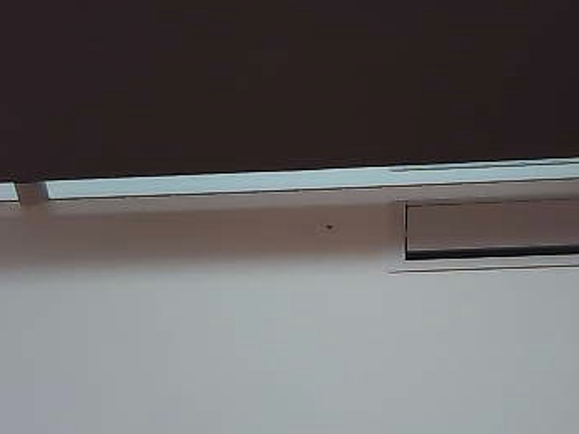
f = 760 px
What's the depth to pixel (334, 206)?
It's about 60.8 cm away.
Of pixel (125, 343) and pixel (441, 45), which lies nearer to the camera?
Pretty sure it's pixel (125, 343).
How far away from the viewer does pixel (476, 55) sit?
It's roughly 56.6 cm from the lens.
Quick one: depth of pixel (206, 117)?
The camera is 61.6 cm from pixel (206, 117).
